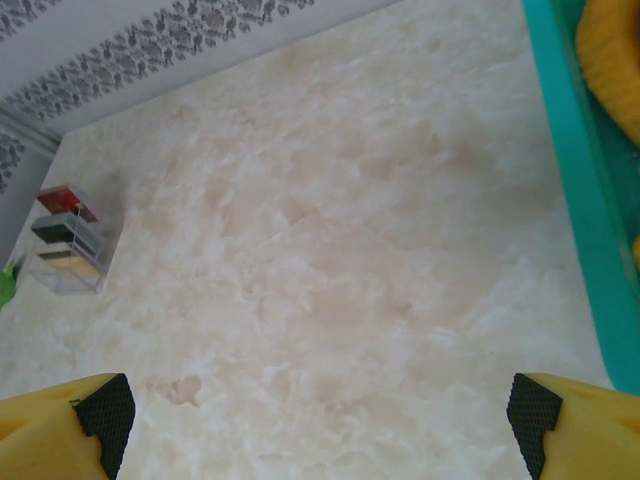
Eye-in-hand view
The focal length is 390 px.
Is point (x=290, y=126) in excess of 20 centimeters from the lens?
yes
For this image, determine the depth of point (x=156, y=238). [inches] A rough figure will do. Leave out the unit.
19
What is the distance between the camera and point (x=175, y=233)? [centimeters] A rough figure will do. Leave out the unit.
47
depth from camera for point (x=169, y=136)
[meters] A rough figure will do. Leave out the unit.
0.56
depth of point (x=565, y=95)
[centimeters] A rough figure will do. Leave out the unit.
17
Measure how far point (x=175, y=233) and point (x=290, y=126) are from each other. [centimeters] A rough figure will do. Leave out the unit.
19
